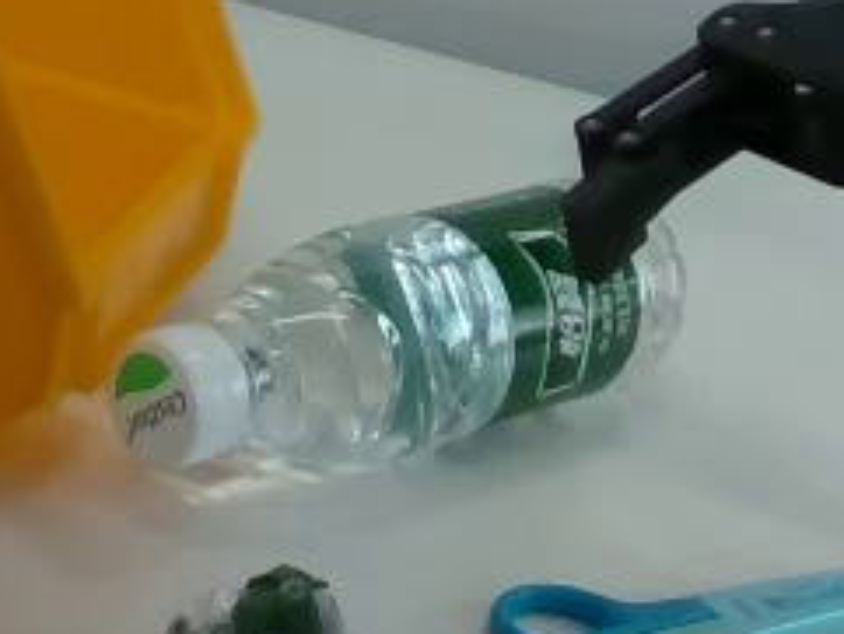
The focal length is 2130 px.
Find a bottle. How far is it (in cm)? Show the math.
Position in the image: (404, 338)
Opposite edges: (373, 224), (426, 452)
Apparent span = sqrt((426 - 373)^2 + (452 - 224)^2) = 234 px
True span ≈ 5.8 cm
Depth = focal length * true span / apparent span = 2130 * 5.8 / 234 = 52.8 cm
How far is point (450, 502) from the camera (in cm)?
53.1
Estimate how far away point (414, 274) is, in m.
0.521
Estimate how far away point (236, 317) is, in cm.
50.2
